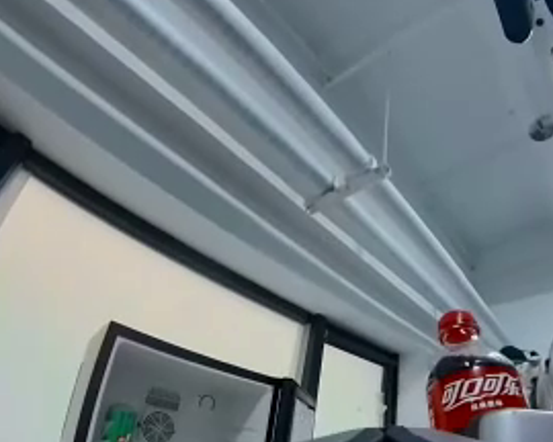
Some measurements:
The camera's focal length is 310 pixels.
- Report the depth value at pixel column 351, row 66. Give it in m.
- Depth: 1.95 m.
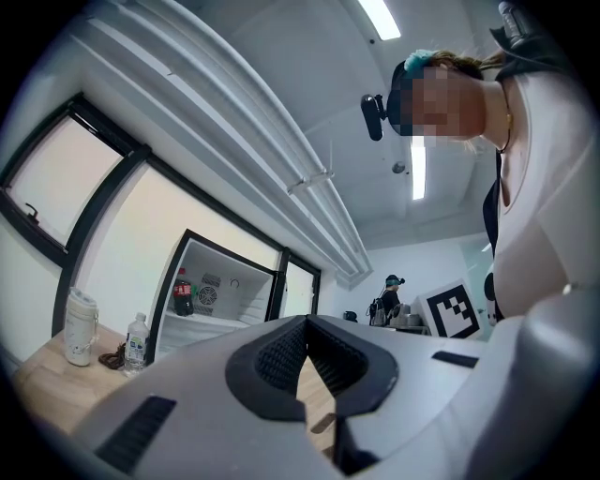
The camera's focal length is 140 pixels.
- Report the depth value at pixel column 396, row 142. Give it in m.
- Depth: 1.64 m.
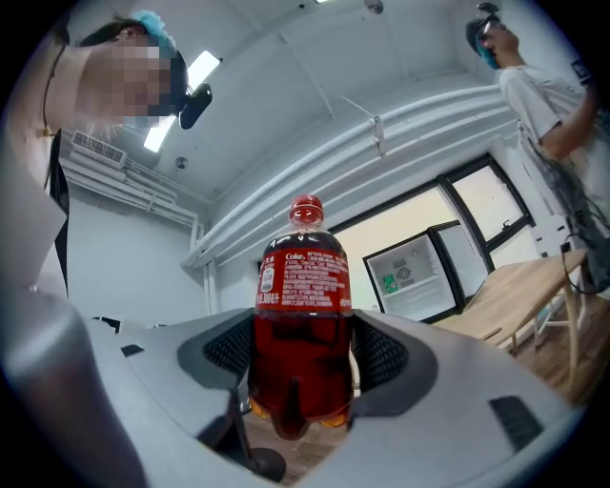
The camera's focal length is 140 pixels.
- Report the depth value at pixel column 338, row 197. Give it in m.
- Depth: 1.44 m.
